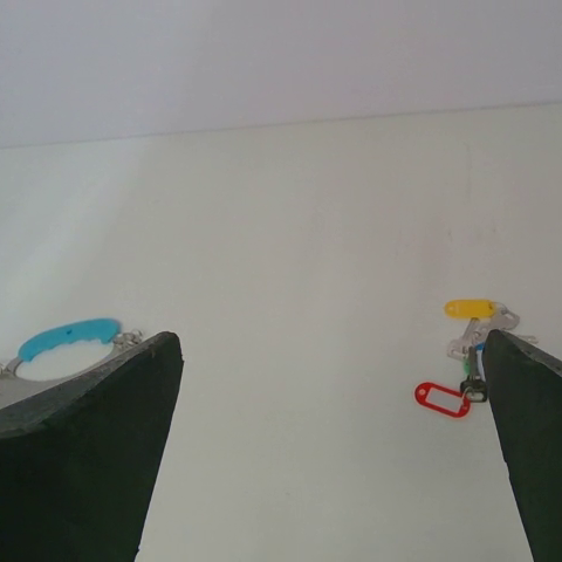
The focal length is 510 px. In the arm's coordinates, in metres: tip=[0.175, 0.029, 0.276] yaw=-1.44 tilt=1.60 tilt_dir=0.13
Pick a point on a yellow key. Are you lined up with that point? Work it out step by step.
Yellow key: pixel (465, 307)
Going straight down, the gripper lands at: (399, 555)
Error right in the picture: about 0.082 m
Error up in the picture: about 0.218 m
Picture right, in the arm's axes = (cos(yaw), sin(yaw)) = (cos(-1.44), sin(-1.44)) = (0.130, -0.991)
Picture up, in the arm's axes = (-sin(yaw), cos(yaw)) = (0.991, 0.130)
Move = error right * picture right + error up * picture up = 0.082 * (0.130, -0.991) + 0.218 * (0.991, 0.130) = (0.227, -0.053) m
Goal = tip + move = (0.175, 0.029) + (0.227, -0.053) = (0.402, -0.024) m
Distance to move = sqrt(0.227^2 + (-0.053)^2) = 0.233 m
Lined up (within 0.02 m)? 0.233 >= 0.02, so no
